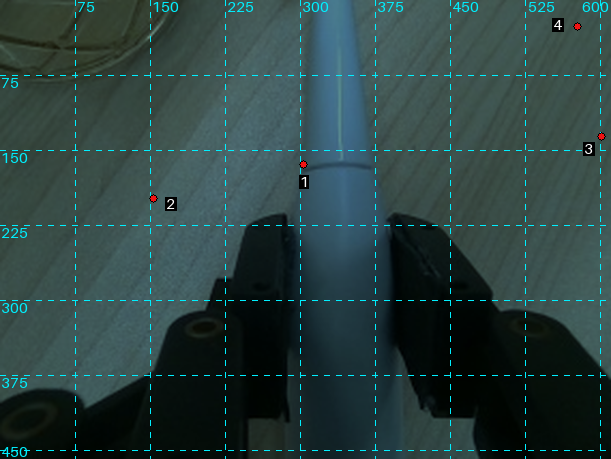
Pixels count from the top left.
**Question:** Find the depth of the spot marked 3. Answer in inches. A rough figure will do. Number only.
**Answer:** 5

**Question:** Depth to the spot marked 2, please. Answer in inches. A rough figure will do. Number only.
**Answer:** 4

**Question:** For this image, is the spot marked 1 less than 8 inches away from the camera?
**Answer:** yes

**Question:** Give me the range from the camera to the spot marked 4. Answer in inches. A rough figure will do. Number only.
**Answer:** 5

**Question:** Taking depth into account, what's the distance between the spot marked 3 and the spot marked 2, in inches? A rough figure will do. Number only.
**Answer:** 5

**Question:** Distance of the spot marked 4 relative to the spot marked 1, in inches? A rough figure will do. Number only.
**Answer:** 3

